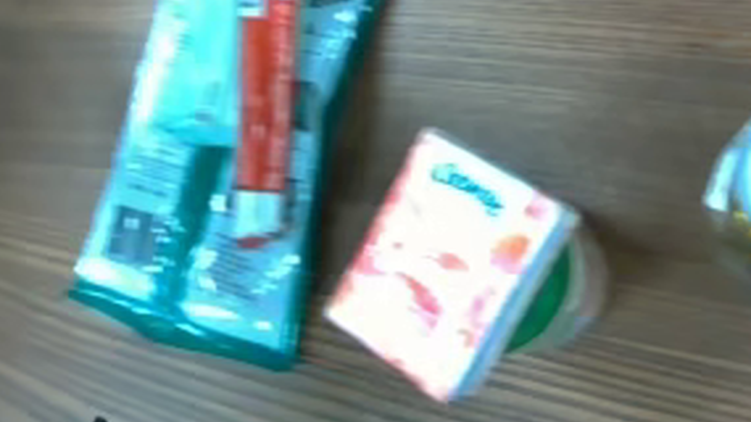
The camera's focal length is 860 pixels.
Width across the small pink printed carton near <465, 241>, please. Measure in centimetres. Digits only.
5.6
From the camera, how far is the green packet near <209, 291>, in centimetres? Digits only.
43.2
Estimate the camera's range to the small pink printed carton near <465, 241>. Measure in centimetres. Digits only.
27.2
